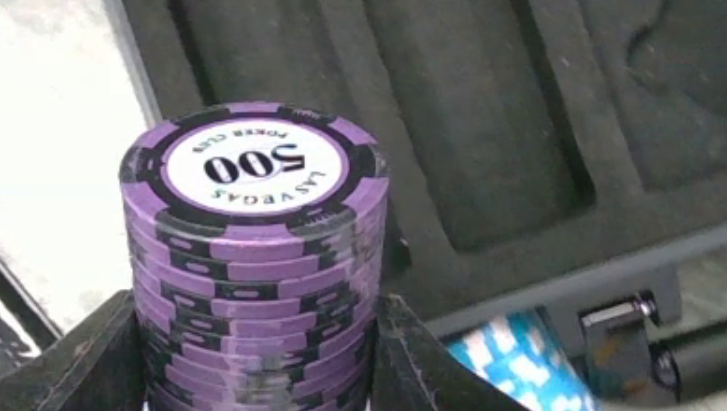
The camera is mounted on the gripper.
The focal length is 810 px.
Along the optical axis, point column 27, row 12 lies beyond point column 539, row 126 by 3.6 centimeters.
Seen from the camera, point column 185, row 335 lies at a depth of 11.8 centimeters.
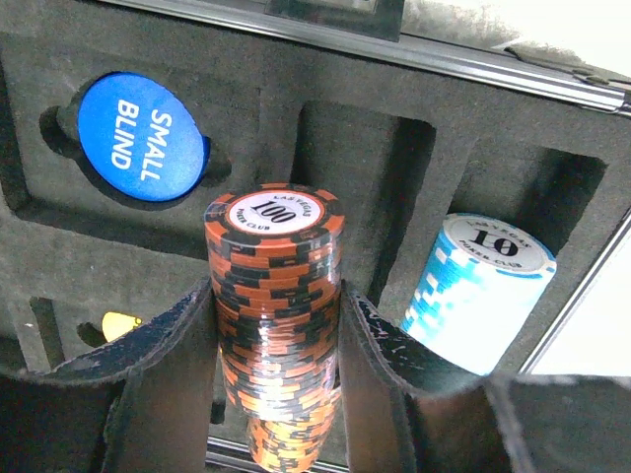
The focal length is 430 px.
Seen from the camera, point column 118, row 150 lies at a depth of 15.4 centimeters.
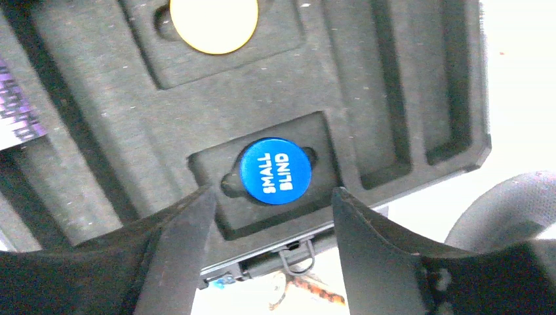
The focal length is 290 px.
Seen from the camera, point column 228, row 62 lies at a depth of 17.1 centimeters.
